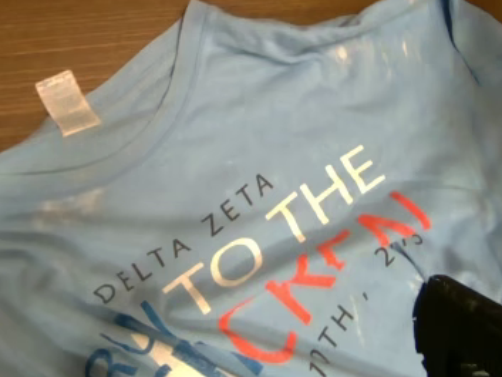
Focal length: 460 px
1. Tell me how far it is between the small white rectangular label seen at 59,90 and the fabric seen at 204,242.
14.7 centimetres
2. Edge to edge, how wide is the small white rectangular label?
2.5 centimetres
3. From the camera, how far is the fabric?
31.9 centimetres
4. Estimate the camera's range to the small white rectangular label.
32.5 centimetres
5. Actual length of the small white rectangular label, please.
4.4 centimetres
